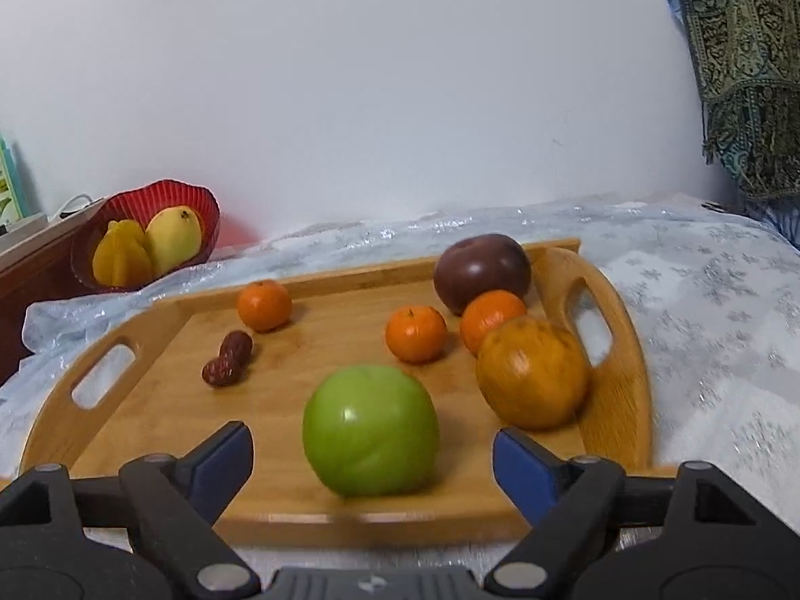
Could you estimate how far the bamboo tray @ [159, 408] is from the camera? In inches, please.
12.6 inches
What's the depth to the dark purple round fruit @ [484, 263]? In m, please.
0.317 meters
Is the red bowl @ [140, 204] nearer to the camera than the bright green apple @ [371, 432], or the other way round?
the bright green apple
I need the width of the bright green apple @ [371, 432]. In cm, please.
5.7 centimeters
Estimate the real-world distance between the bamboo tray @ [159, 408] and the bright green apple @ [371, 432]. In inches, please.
7.7 inches
